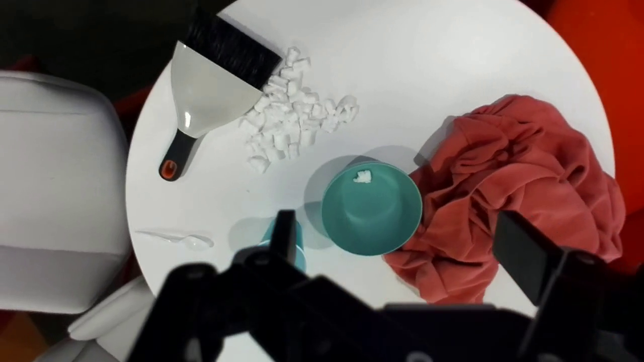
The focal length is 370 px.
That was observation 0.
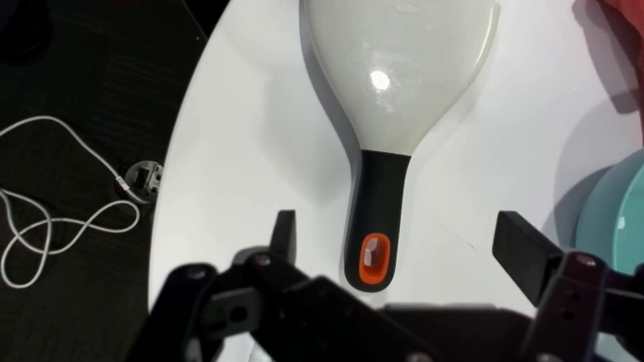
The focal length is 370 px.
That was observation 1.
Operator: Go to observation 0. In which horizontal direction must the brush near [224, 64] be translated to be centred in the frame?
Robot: right
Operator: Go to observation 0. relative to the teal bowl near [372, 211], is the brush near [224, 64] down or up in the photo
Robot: up
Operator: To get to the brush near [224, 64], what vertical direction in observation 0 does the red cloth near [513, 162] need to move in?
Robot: up
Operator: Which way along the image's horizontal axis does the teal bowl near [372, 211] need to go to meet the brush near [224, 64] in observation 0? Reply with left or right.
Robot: left
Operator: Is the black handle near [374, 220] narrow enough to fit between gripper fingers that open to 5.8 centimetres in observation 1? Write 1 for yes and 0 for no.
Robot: 1
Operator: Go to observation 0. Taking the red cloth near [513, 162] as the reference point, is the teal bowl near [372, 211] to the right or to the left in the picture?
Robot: left
